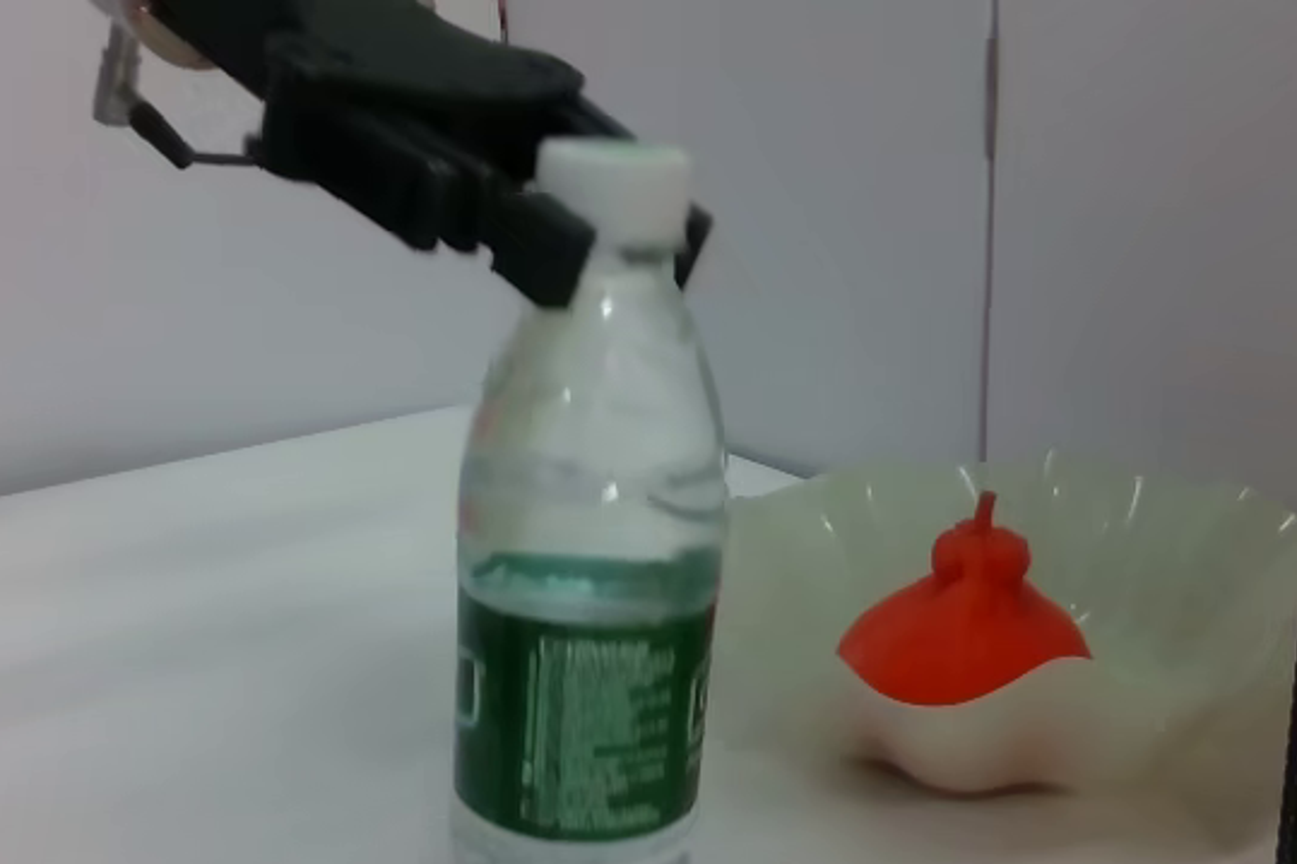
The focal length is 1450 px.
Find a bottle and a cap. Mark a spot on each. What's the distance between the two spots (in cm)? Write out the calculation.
Bottle: pixel (595, 463), depth: about 31.4 cm
Cap: pixel (626, 186), depth: about 30.6 cm
Gap across the image: about 5.8 cm
Depth gap = 31.4 - 30.6 = 0.8 cm
Total distance = sqrt(gap across the image^2 + depth gap^2) = sqrt(5.8^2 + 0.8^2) = 5.9 cm
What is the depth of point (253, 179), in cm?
87.5
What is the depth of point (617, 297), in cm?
31.3
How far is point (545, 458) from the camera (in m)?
0.315
